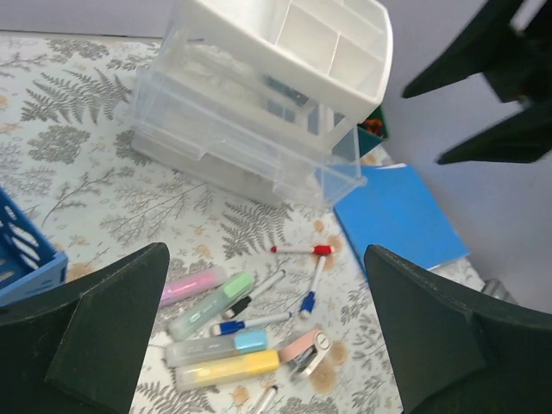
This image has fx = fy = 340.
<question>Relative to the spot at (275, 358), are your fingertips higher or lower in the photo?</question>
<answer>In the photo, the fingertips appear higher than the spot at (275, 358).</answer>
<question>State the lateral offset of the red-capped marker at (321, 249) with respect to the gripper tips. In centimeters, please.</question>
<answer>Something like 8.0 cm to the right.</answer>
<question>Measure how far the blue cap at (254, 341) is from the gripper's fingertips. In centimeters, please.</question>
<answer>That's about 27.5 cm.</answer>
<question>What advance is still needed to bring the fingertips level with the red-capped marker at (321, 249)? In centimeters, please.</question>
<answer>About 20.5 cm.</answer>
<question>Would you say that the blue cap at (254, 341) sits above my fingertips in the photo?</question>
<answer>No.</answer>
